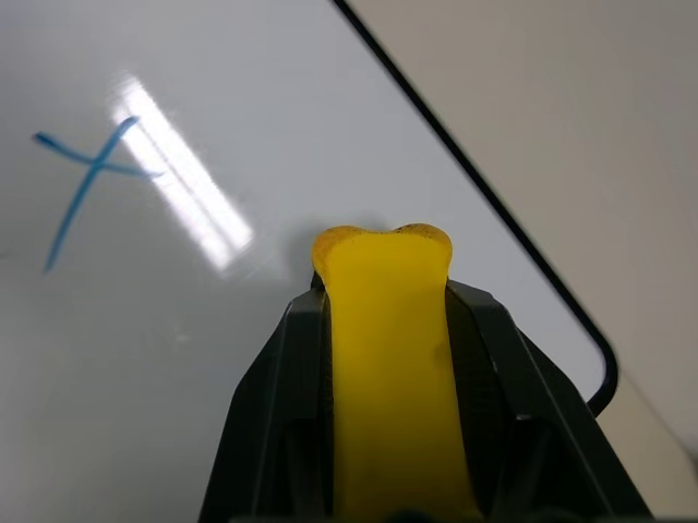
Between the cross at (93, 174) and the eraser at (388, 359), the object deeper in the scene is the cross.
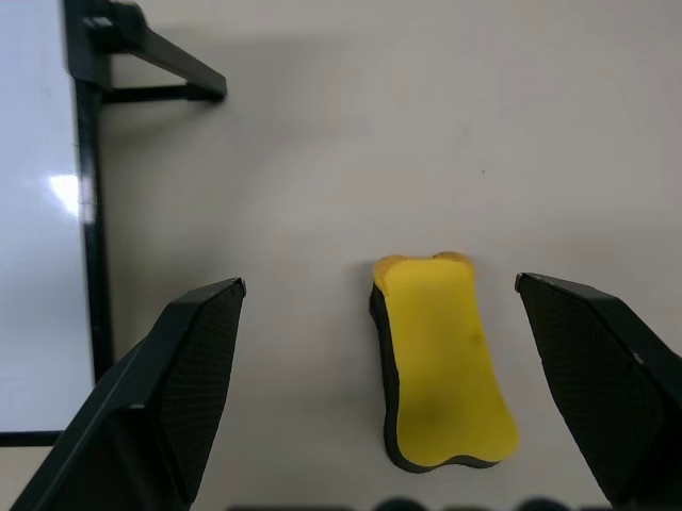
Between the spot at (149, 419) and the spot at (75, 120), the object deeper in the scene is the spot at (75, 120).
